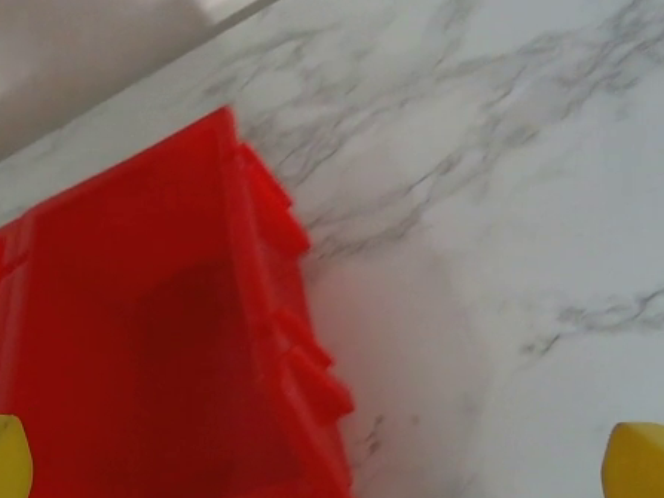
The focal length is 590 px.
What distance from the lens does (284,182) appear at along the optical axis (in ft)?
1.112

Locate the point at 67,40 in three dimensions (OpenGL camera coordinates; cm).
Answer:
(-21.4, 16.9, -45.8)

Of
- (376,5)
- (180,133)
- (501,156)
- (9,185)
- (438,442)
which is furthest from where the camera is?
(9,185)

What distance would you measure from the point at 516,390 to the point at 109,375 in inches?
7.26

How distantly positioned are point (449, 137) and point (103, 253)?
0.190 metres

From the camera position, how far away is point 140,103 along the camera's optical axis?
0.454 m

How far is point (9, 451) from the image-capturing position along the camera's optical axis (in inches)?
3.48

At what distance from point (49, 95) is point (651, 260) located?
1.536ft

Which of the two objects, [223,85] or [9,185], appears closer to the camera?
[223,85]

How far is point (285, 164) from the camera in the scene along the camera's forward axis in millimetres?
347

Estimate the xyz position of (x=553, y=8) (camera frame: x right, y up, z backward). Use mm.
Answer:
(125, 136, -328)

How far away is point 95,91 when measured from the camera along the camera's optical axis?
1.621ft

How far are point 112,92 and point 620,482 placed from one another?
1.641ft

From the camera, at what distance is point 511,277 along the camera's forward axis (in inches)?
9.93

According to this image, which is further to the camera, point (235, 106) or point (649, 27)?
point (235, 106)

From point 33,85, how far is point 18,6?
0.070 m

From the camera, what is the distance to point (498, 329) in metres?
0.243

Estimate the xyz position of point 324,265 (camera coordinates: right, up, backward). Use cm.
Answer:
(-0.4, -0.8, -29.6)

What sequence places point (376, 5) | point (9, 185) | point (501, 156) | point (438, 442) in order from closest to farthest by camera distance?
1. point (438, 442)
2. point (501, 156)
3. point (376, 5)
4. point (9, 185)

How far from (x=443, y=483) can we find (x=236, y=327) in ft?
0.410

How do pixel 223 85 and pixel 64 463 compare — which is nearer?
pixel 64 463

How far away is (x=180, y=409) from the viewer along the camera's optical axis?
28.2 cm

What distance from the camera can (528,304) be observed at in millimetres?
243
